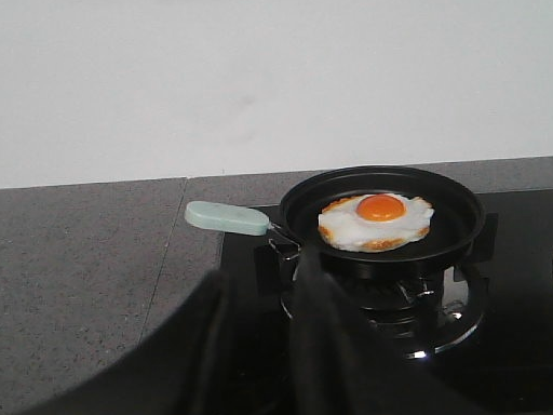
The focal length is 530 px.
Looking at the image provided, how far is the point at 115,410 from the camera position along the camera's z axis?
6.5 centimetres

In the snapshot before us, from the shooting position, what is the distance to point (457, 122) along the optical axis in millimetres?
703

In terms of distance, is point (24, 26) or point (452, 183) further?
point (24, 26)

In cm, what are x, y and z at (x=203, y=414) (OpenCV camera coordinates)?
(-1.1, 3.2, 8.3)

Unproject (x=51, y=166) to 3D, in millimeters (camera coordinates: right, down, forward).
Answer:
(-306, -55, 719)

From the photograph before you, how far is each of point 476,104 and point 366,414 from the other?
2.252 ft

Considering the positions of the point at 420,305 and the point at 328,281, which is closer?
the point at 328,281

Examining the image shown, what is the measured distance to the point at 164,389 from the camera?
0.070m

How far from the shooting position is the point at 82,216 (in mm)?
647

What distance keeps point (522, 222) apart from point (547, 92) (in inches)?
8.41

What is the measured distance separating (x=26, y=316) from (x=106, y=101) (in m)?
0.299

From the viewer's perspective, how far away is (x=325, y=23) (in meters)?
0.634

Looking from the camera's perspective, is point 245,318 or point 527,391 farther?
point 245,318

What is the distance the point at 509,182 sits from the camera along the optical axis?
66.3 cm

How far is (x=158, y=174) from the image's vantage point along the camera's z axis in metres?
0.731

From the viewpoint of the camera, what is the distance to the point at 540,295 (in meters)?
0.470

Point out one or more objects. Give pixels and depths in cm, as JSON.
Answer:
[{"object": "black frying pan", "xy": [382, 262], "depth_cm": 37.3}]

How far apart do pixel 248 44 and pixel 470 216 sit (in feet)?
1.147
